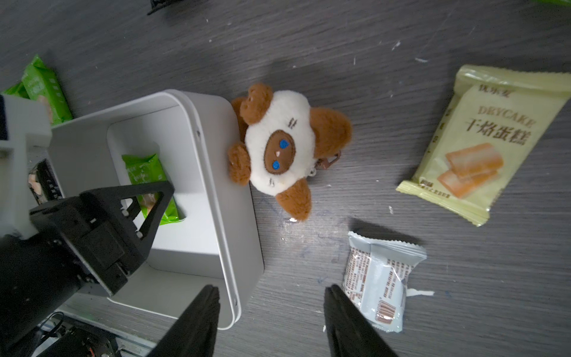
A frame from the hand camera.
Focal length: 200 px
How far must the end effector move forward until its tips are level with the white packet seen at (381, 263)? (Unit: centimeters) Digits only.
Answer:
5.0
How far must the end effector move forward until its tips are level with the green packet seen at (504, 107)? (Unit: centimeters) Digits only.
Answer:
5.5
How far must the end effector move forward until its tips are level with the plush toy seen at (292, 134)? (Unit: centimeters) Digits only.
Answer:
6.9
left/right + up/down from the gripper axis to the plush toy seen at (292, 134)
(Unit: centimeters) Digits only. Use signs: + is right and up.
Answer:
[0.9, 5.3]
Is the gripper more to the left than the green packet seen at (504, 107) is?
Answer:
Yes.
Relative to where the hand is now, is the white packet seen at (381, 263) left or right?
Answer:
right
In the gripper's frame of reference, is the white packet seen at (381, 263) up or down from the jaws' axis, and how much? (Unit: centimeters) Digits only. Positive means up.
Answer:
-3.6
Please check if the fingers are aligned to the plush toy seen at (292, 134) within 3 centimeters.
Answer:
No.
